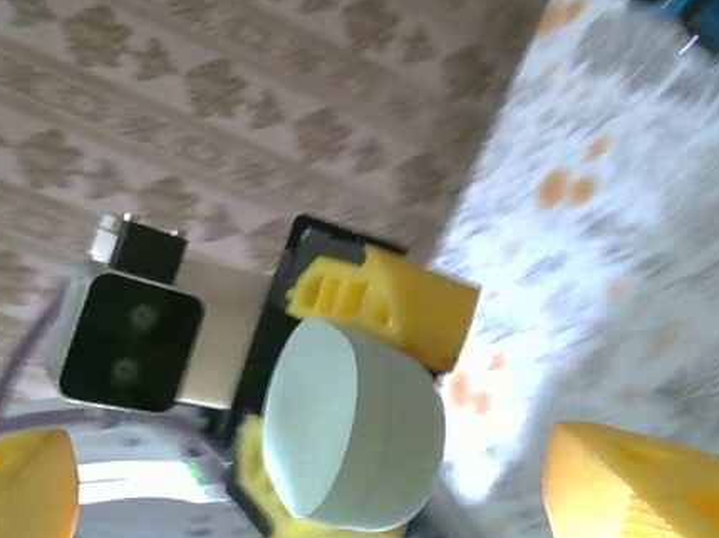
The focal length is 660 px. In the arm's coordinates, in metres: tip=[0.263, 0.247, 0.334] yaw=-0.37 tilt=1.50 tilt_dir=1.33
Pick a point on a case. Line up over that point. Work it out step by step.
Case: at (352, 426)
Going straight down, the gripper lands: right of the image
Error right in the image ≈ -0.019 m
Error up in the image ≈ 0.028 m
Image right, in the arm's axes = (cos(yaw), sin(yaw)) = (cos(-0.37), sin(-0.37)) = (0.932, -0.362)
Image up, in the arm's axes = (-sin(yaw), cos(yaw)) = (0.362, 0.932)
Move = error right × image right + error up × image up = -0.019 × (0.932, -0.362) + 0.028 × (0.362, 0.932) = (-0.008, 0.033) m
Goal = tip + move = (0.263, 0.247) + (-0.008, 0.033) = (0.255, 0.280) m
Distance to move = √((-0.008)² + 0.033²) = 0.034 m
Already lined up (within 0.02 m)? 0.034 ≥ 0.02, so no
